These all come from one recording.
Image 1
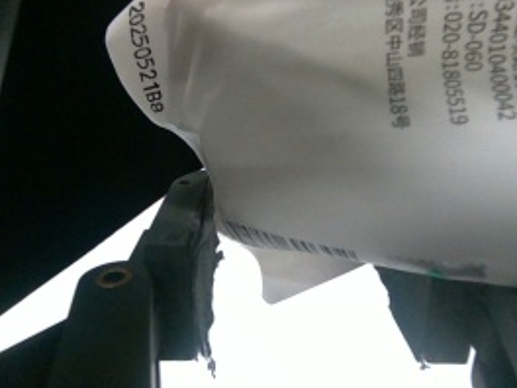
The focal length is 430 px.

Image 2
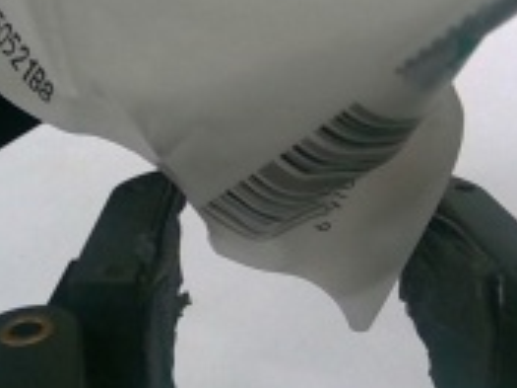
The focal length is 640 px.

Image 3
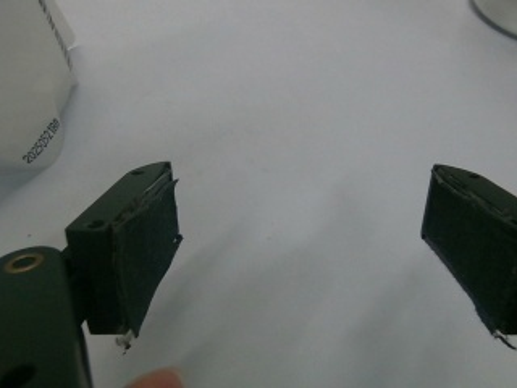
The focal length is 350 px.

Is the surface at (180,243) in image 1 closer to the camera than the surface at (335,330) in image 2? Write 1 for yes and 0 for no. 1
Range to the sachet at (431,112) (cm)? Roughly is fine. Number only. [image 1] 6
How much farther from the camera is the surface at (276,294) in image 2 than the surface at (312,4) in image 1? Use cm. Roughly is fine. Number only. 16
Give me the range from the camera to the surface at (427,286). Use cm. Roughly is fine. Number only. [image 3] 13
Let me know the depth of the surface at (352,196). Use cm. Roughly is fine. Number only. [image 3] 14
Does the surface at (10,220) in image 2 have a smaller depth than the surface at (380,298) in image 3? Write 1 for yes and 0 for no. 0
